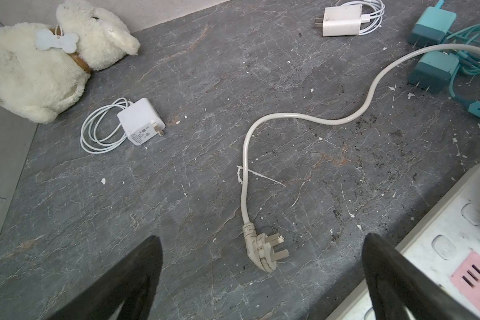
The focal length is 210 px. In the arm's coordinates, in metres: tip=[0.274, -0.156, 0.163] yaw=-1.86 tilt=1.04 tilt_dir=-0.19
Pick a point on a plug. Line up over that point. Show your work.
Plug: pixel (261, 244)
Where the gripper would land: (283, 262)
Gap right in the image ≈ -0.020 m
Gap up in the image ≈ 0.014 m
Image right, in the arm's axes = (cos(yaw), sin(yaw)) = (cos(-1.86), sin(-1.86)) = (-0.285, -0.958)
Image up, in the arm's axes = (-sin(yaw), cos(yaw)) = (0.958, -0.285)
Move = gap right × image right + gap up × image up = -0.020 × (-0.285, -0.958) + 0.014 × (0.958, -0.285) = (0.019, 0.015) m
Target = tip + move = (0.274, -0.156) + (0.019, 0.015) = (0.293, -0.141) m
Distance to move = √(0.019² + 0.015²) = 0.024 m
Lined up before moving (within 0.02 m)? 0.024 ≥ 0.02, so no
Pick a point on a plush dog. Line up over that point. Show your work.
Plush dog: pixel (38, 80)
Where the gripper would land: (283, 262)
Gap right in the image ≈ -0.363 m
Gap up in the image ≈ 0.229 m
Image right, in the arm's axes = (cos(yaw), sin(yaw)) = (cos(-1.86), sin(-1.86)) = (-0.285, -0.958)
Image up, in the arm's axes = (-sin(yaw), cos(yaw)) = (0.958, -0.285)
Move = gap right × image right + gap up × image up = -0.363 × (-0.285, -0.958) + 0.229 × (0.958, -0.285) = (0.323, 0.282) m
Target = tip + move = (0.274, -0.156) + (0.323, 0.282) = (0.597, 0.126) m
Distance to move = √(0.323² + 0.282²) = 0.429 m
Lined up before moving (within 0.02 m)? 0.429 ≥ 0.02, so no
